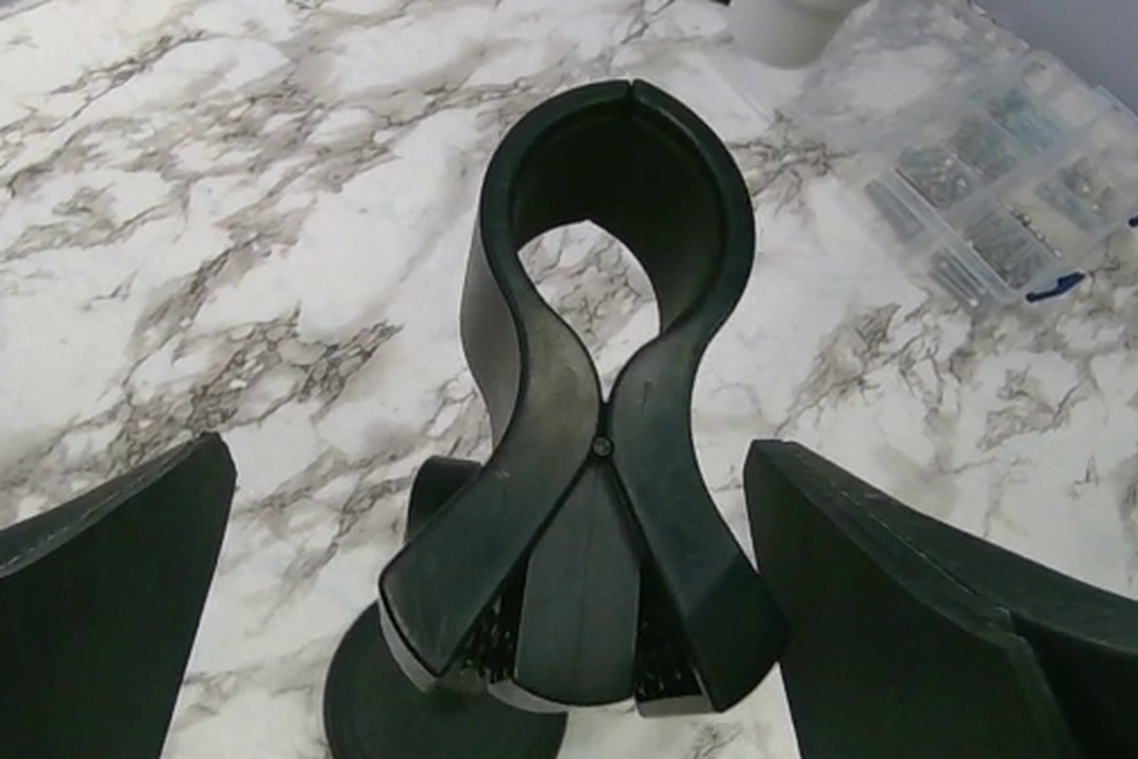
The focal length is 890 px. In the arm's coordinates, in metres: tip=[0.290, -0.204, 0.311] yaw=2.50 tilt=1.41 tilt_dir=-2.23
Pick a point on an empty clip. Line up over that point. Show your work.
Empty clip: pixel (606, 320)
Going straight down, the gripper lands at: (494, 464)
Gap right in the image ≈ 0.091 m
Gap up in the image ≈ 0.220 m
Image right, in the arm's axes = (cos(yaw), sin(yaw)) = (cos(2.50), sin(2.50)) = (-0.801, 0.598)
Image up, in the arm's axes = (-sin(yaw), cos(yaw)) = (-0.598, -0.801)
Move = gap right × image right + gap up × image up = 0.091 × (-0.801, 0.598) + 0.220 × (-0.598, -0.801) = (-0.204, -0.122) m
Target = tip + move = (0.290, -0.204) + (-0.204, -0.122) = (0.086, -0.326) m
Distance to move = √((-0.204)² + (-0.122)²) = 0.238 m
Lined up before moving (within 0.02 m)? 0.238 ≥ 0.02, so no
